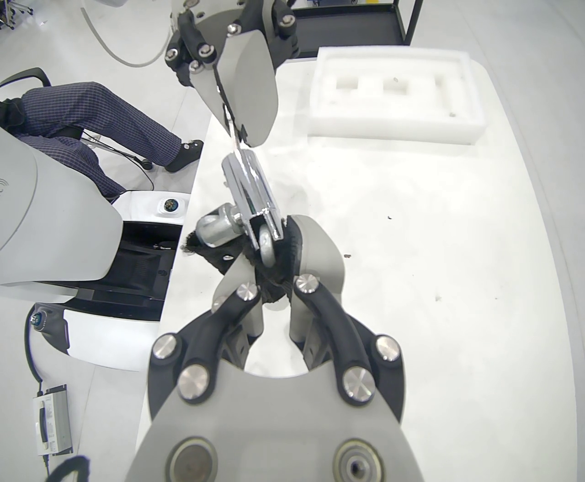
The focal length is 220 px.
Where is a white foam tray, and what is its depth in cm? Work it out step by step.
Pixel: (374, 92)
Edges: (312, 88), (479, 98)
Apparent size = sqrt((479 - 312)^2 + (98 - 88)^2) = 167 px
True size: about 30.1 cm
Depth = focal length * true size / apparent size = 220 * 30.1 / 167 = 39.7 cm
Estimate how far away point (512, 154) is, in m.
0.345
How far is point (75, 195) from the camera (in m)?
0.338
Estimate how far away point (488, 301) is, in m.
0.281
